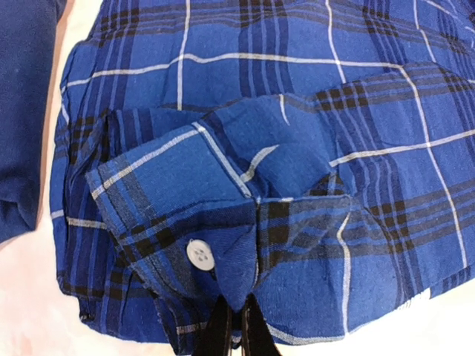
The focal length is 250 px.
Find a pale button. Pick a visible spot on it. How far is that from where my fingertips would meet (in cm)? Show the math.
Where the fingertips would meet: at (236, 304), depth ≈ 9.3 cm
Pale button: at (199, 254), depth ≈ 9.1 cm
Forward = object depth − fingertip depth = 9.1 − 9.3 = -0.2 cm
Right of the fingertips ≈ -1.4 cm
Down from the fingertips ≈ -2.2 cm
Distance = √(forward² + right² + down²) = √((-0.2)² + (-1.4)² + (-2.2)²) = 2.6 cm
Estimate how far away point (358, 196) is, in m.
0.142
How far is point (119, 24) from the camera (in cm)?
17.5
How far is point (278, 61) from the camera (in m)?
0.172
